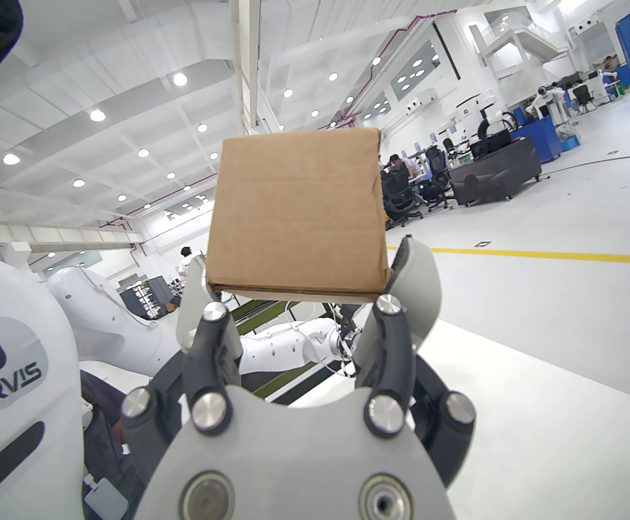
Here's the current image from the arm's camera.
10 cm of clearance, enough for the carton at pixel (295, 212)?
1. No
2. Yes
Answer: 2
please estimate depth for the carton at pixel (295, 212)
1. 6.0 cm
2. 10.9 cm
Answer: 2
